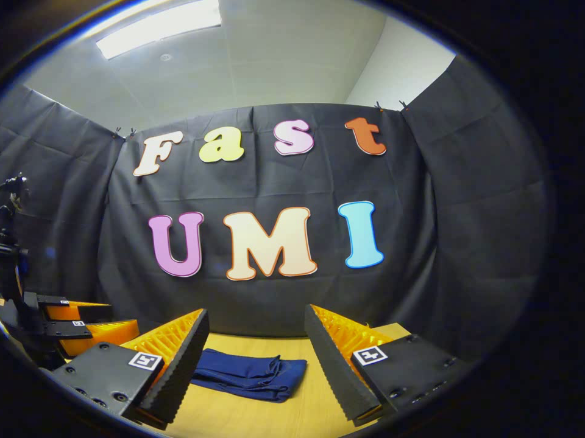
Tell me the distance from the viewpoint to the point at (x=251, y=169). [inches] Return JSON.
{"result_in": 32.6}

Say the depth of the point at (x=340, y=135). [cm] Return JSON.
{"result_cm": 90.6}

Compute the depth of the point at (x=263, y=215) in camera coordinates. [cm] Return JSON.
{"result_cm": 78.2}

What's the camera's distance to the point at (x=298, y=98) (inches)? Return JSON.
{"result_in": 83.1}

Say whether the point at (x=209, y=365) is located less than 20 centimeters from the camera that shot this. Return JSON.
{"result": false}

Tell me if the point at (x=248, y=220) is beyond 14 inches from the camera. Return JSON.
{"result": true}

